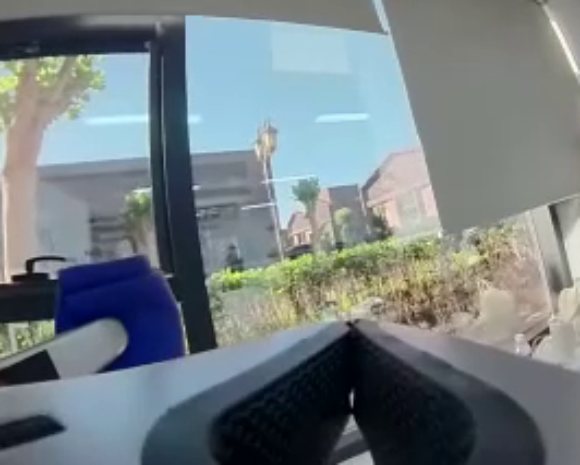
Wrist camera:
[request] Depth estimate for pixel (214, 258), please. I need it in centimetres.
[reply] 103.1 cm
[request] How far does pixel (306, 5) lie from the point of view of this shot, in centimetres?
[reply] 107.8 cm
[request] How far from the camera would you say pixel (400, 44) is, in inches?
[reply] 47.1 in
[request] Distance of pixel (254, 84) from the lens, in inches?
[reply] 41.9 in
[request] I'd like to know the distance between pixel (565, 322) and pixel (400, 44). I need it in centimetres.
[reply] 141.2 cm
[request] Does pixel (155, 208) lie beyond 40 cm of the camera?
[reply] yes
